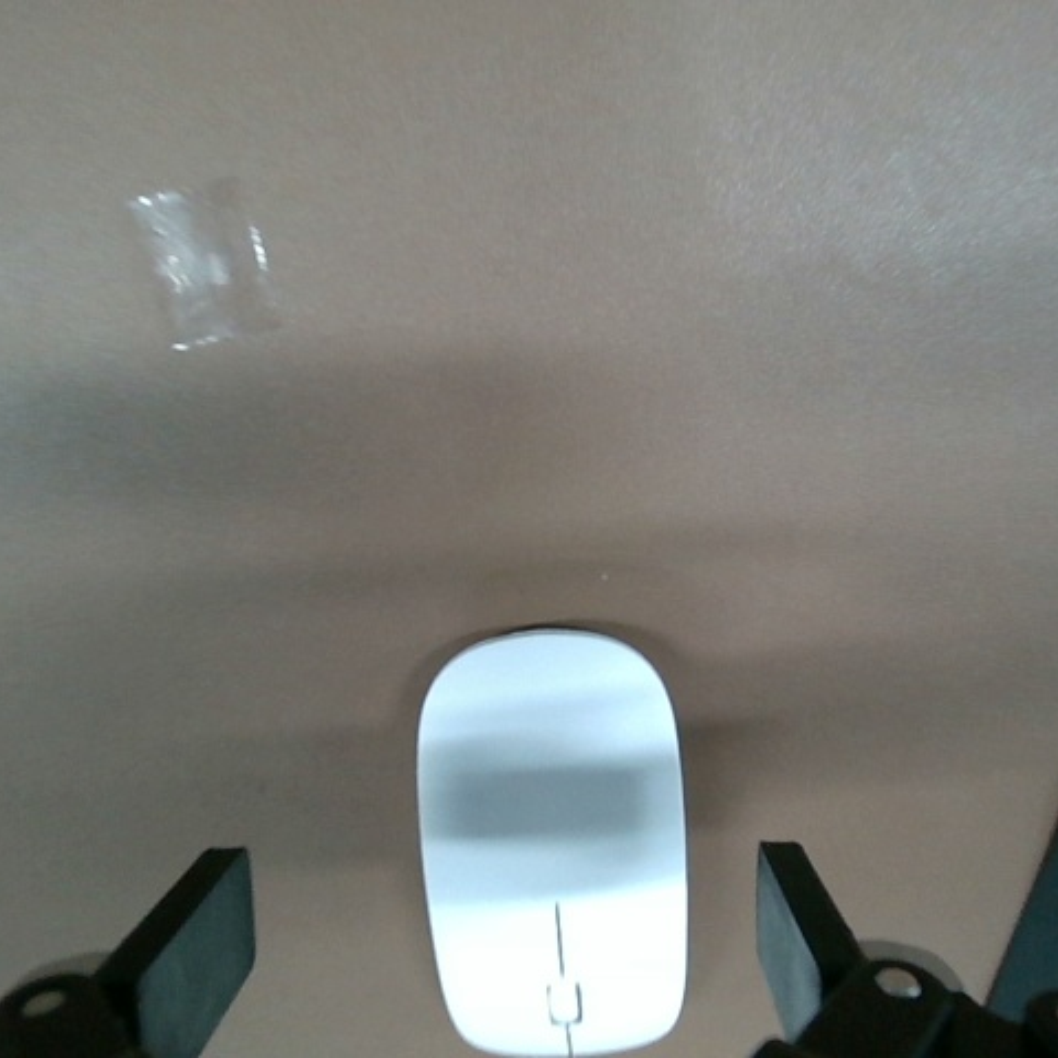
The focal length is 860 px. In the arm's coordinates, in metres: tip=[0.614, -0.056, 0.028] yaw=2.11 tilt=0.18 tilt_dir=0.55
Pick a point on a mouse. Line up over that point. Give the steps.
Mouse: pixel (552, 838)
Going straight down, the gripper lands at: (515, 790)
Offset right in the picture: about 0.008 m
Offset up in the picture: about -0.012 m
Picture right, in the arm's axes = (cos(yaw), sin(yaw)) = (cos(2.11), sin(2.11)) = (-0.513, 0.858)
Picture up, in the arm's axes = (-sin(yaw), cos(yaw)) = (-0.858, -0.513)
Move = offset right * picture right + offset up * picture up = 0.008 * (-0.513, 0.858) + (-0.012) * (-0.858, -0.513) = (0.006, 0.013) m
Target = tip + move = (0.614, -0.056) + (0.006, 0.013) = (0.620, -0.043) m
Length of the move = sqrt(0.006^2 + 0.013^2) = 0.014 m
Lined up to begin with (within 0.02 m)? 0.014 < 0.02, so yes
